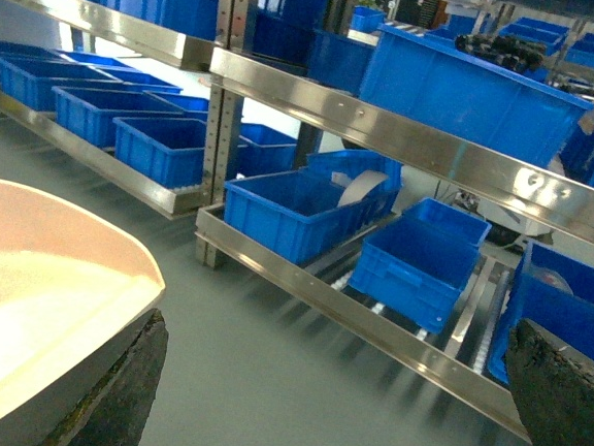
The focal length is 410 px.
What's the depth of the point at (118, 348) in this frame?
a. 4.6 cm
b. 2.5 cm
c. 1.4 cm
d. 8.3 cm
d. 8.3 cm
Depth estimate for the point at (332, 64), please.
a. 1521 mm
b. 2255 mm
a. 1521 mm
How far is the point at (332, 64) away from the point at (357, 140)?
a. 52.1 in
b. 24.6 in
b. 24.6 in
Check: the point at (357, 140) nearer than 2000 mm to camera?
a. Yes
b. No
a. Yes
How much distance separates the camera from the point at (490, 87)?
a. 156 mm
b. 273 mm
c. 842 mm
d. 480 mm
c. 842 mm
